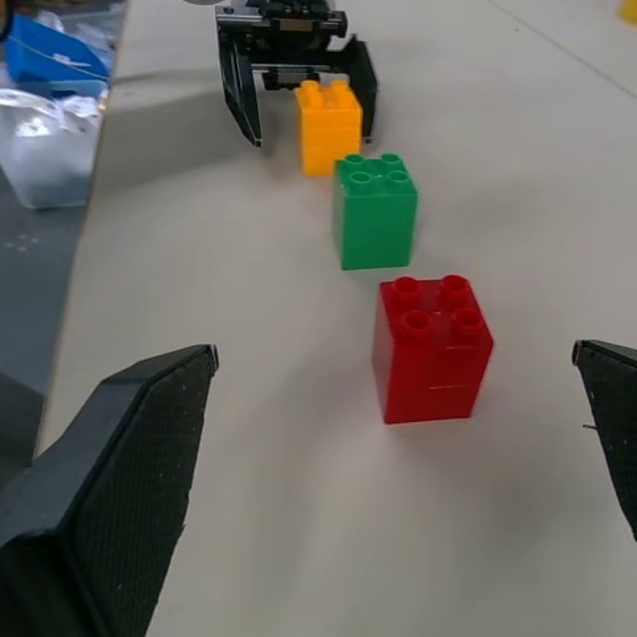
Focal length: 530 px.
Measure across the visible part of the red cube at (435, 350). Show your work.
True span: about 4.7 cm
Opposite edges: (431, 280), (439, 419)
Span in the image = sqrt((439 - 431)^2 + (419 - 280)^2) = 139 px
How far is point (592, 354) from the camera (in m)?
0.098
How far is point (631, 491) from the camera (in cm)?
8.2
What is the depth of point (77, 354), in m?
0.188
